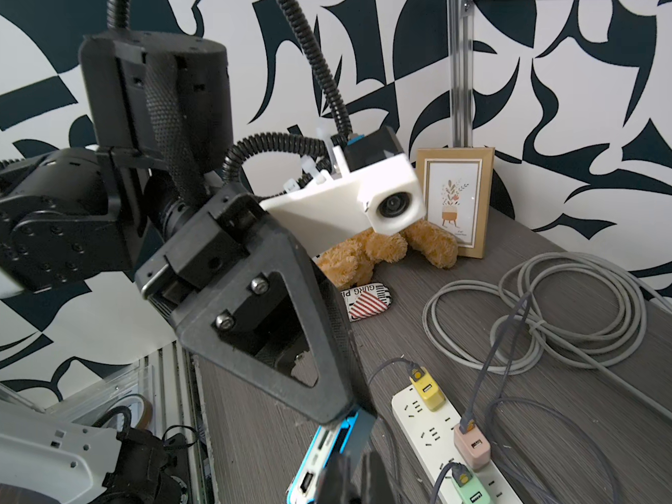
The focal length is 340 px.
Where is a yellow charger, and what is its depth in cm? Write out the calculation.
Pixel: (422, 381)
Edge pixels: (415, 369), (439, 406)
Size in the image = √((439 − 415)² + (406 − 369)²) = 44 px
Actual size ≈ 5.7 cm
Distance = focal length × actual size ÷ size in the image = 340 × 5.7 ÷ 44 = 44.0 cm
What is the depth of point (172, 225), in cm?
20.0
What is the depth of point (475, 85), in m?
0.693
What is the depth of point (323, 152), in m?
0.203
